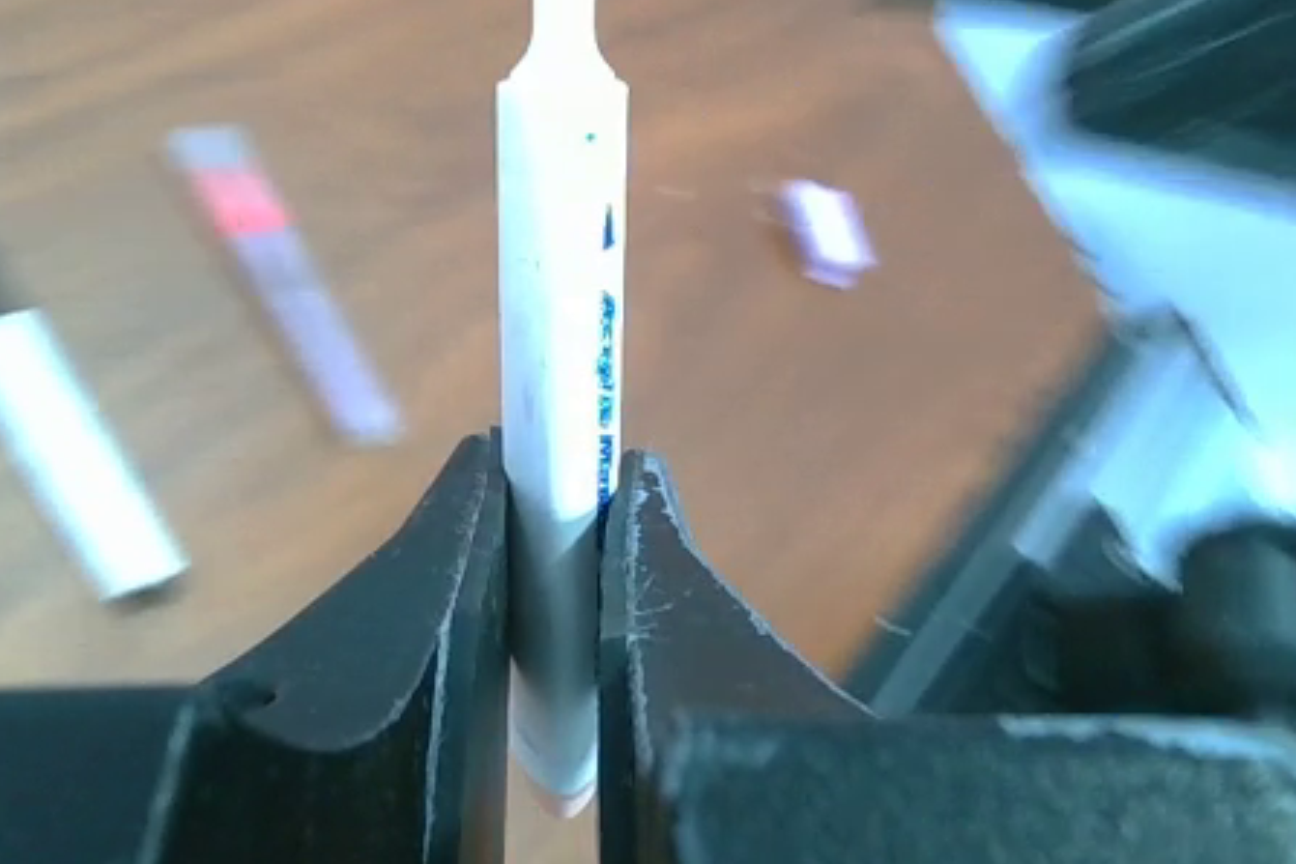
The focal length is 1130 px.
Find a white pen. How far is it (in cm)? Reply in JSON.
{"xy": [561, 97], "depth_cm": 10.2}
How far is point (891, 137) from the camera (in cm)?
61.4
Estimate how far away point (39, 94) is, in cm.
35.0
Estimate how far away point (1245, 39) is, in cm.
11.6
